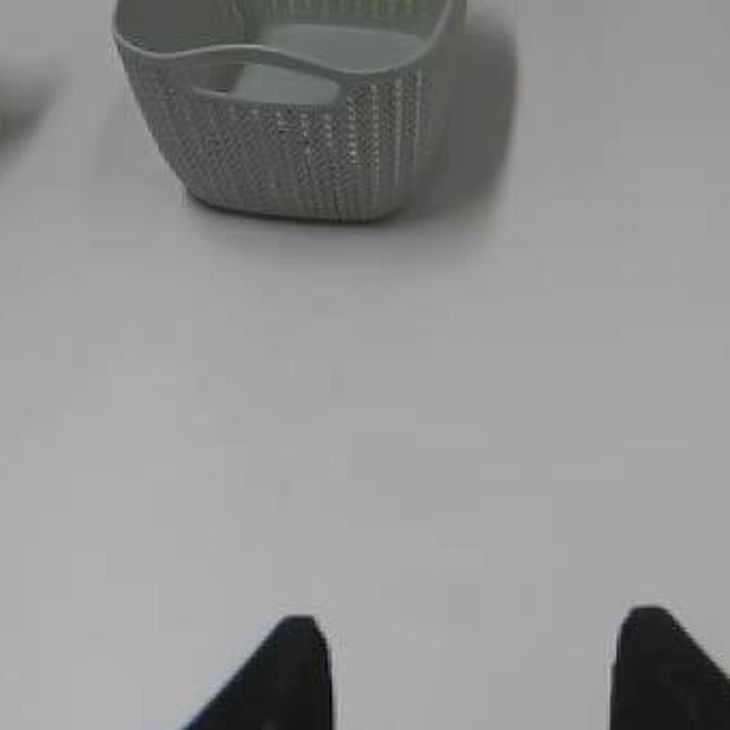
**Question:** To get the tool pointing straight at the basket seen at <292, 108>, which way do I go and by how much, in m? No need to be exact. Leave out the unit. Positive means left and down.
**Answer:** 0.07, -0.03

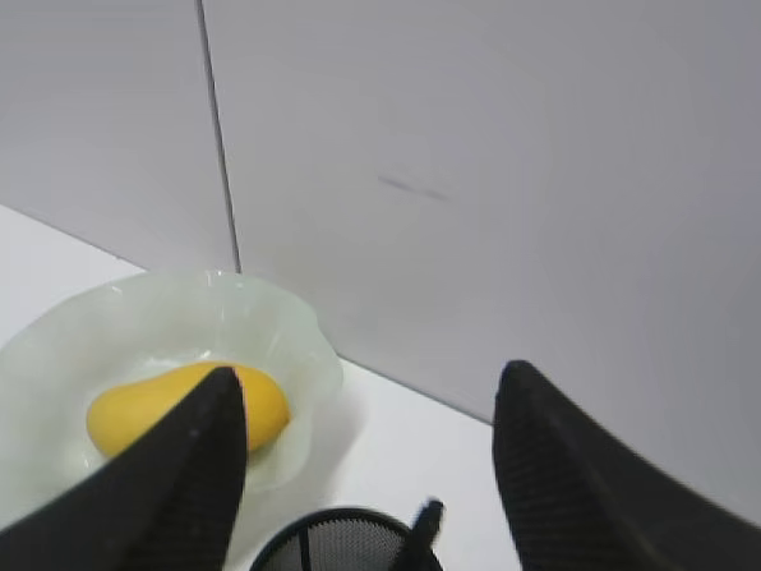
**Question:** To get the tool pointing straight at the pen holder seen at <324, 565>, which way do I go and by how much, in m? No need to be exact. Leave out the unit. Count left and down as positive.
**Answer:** 0.02, 0.17

